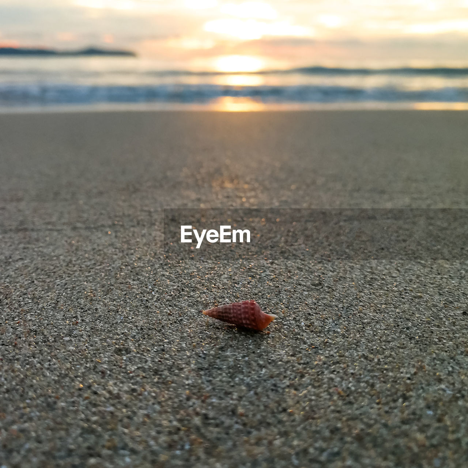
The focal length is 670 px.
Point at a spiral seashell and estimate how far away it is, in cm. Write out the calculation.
Location: (242, 314)
Edge pixels: (203, 310), (277, 317)
Size in pixels = √((277 − 203)² + (317 − 310)²) = 74 px
True size ≈ 2.4 cm
Depth = focal length × true size / size in pixels = 670 × 2.4 / 74 = 21.7 cm
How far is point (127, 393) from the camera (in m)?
0.205
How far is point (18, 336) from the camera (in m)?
0.217
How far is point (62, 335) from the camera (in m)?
0.218
